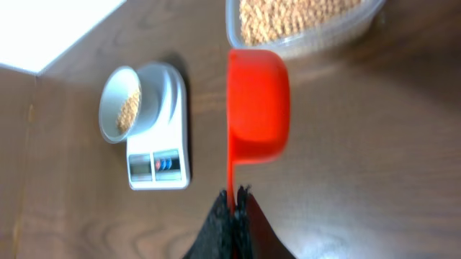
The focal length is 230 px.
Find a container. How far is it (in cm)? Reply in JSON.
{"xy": [124, 83], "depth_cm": 41.2}
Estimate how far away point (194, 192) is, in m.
0.369
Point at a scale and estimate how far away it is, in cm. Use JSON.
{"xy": [157, 157], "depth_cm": 40.2}
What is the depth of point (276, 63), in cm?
10.9
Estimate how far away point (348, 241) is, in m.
0.239
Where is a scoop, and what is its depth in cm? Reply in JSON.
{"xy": [258, 83], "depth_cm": 10.3}
